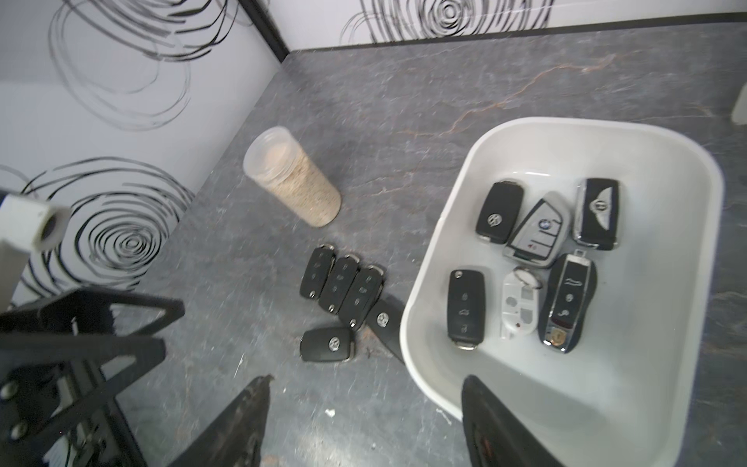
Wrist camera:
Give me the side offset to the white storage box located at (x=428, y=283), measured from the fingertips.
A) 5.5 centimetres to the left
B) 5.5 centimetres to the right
B) 5.5 centimetres to the right
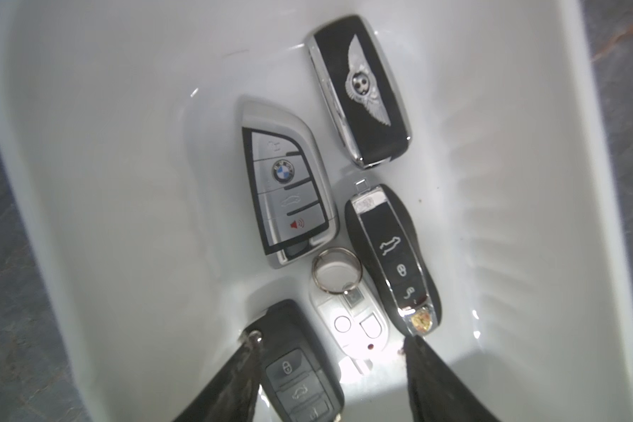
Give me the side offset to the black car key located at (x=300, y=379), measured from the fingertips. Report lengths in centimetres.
1.6 centimetres to the left.
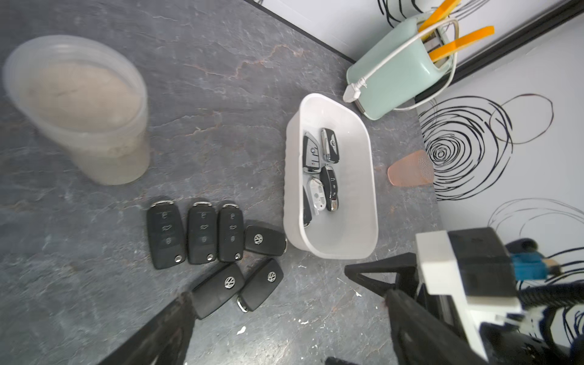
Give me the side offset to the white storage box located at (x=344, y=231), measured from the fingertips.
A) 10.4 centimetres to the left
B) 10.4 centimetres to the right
B) 10.4 centimetres to the right
